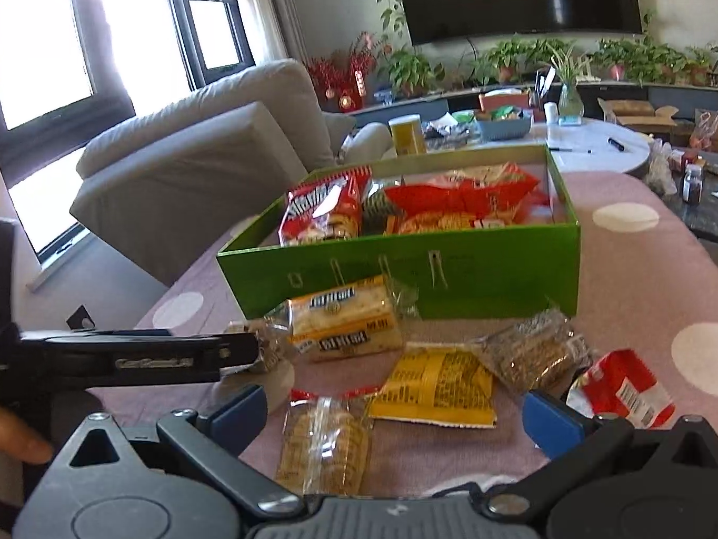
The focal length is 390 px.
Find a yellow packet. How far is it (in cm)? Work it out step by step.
Position in the image: (435, 386)
Edges: (385, 381), (492, 390)
Apparent span = sqrt((492 - 385)^2 + (390 - 381)^2) = 107 px
Physical span ≈ 5.8 cm
Distance = focal length * physical span / apparent span = 390 * 5.8 / 107 = 21.1 cm
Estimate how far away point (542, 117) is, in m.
1.10
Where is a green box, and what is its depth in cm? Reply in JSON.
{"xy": [391, 267], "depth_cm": 25.1}
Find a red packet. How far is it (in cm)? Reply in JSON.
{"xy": [622, 389], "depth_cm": 14.5}
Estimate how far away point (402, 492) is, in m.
0.17
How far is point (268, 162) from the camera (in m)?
0.56
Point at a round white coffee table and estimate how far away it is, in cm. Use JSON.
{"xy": [590, 146], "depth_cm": 82.1}
